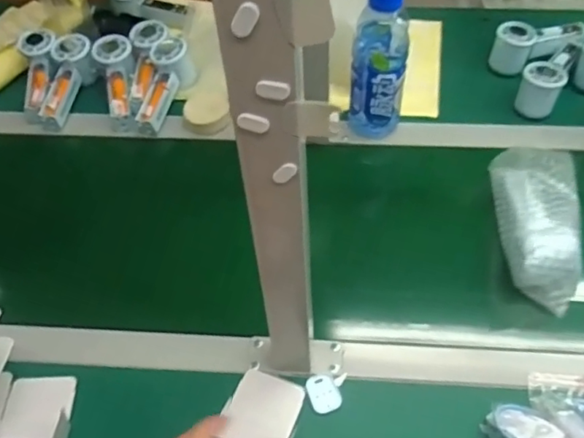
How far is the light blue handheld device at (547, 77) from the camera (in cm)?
82.6
